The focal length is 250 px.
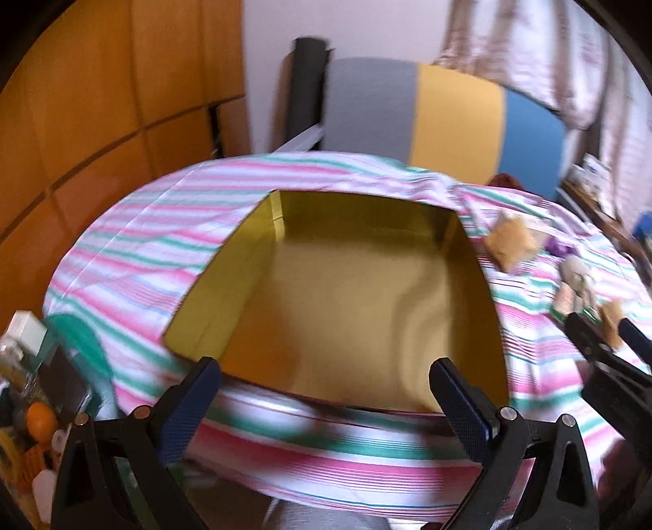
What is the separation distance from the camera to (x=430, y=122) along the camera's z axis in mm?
771

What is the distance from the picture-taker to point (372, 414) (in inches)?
6.97

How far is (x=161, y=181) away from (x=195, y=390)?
0.711 meters

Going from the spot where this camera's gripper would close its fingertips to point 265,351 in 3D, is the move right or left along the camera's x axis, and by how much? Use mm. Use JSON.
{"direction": "left", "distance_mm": 55}

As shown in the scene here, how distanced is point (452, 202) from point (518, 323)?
279 millimetres

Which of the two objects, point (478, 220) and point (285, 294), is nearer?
point (285, 294)

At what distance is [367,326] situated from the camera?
0.244 m

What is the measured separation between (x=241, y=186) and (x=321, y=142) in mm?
642

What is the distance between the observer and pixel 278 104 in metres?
1.092

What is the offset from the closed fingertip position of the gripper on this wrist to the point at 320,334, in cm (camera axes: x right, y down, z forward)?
(-0.3, 1.3, 10.8)

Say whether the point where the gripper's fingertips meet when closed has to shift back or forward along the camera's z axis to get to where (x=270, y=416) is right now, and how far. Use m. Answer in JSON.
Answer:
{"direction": "forward", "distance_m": 0.049}

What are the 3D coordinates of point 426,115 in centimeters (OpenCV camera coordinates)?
(40.2, -66.8, 75.8)

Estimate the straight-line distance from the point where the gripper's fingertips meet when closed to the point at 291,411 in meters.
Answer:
0.089

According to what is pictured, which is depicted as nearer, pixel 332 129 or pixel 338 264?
pixel 338 264

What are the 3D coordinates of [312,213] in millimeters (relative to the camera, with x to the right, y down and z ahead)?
(-17, -107, 365)

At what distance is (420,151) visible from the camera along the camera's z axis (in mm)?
850

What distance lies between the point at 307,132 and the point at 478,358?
96.0cm

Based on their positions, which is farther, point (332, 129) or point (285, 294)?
point (332, 129)

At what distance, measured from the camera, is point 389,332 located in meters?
0.239

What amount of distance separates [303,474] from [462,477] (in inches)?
5.03

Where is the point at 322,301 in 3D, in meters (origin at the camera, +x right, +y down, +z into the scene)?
(-0.001, 0.017, 0.267)

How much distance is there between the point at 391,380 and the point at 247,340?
0.140m

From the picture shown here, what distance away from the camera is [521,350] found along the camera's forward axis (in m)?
0.205

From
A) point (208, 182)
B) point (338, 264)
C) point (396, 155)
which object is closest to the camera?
point (338, 264)

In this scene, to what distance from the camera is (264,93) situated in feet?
3.446

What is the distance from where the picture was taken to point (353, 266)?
30.2cm

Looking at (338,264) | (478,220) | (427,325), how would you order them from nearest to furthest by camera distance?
(427,325), (338,264), (478,220)
